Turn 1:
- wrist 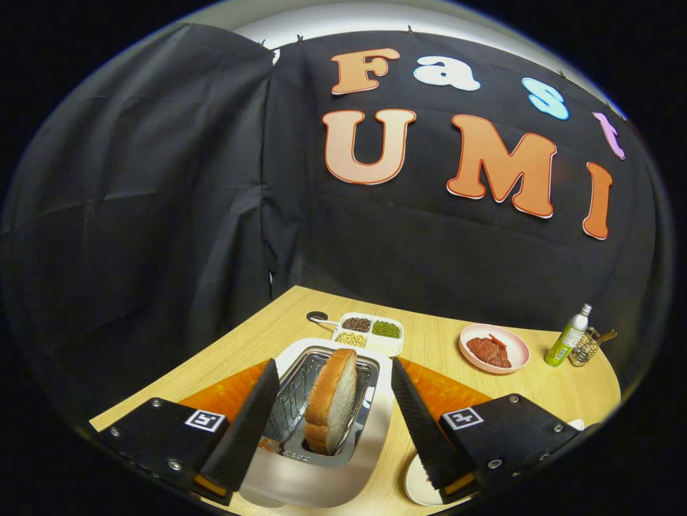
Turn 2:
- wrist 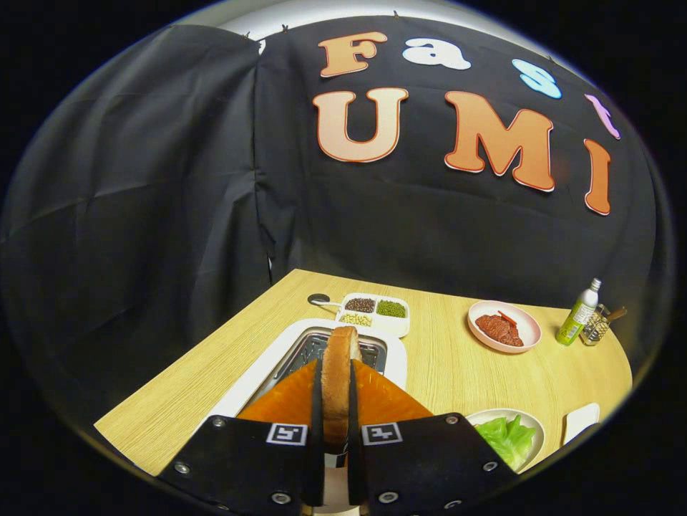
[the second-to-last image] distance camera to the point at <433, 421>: 69 mm
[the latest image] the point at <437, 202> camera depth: 662 mm
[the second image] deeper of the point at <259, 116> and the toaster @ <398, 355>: the point at <259, 116>
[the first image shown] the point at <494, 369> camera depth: 367 mm
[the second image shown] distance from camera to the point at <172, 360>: 600 mm
